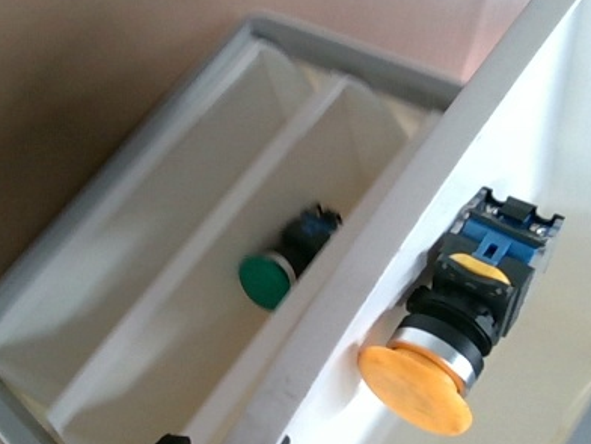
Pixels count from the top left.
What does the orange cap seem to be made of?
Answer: Plastic
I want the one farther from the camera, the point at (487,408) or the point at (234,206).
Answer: The point at (234,206) is more distant.
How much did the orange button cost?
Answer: Can't tell from the photo
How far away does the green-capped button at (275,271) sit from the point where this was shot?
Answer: Its depth is about 34.7 centimeters.
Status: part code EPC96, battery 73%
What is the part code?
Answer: The part code is EPC96.
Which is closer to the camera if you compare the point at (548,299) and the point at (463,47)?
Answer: The point at (548,299) is in front.
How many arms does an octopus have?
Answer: Eight arms
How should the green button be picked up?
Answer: Reach down between the bin's dividers and grip it gently by its body, without pulling on the contacts.
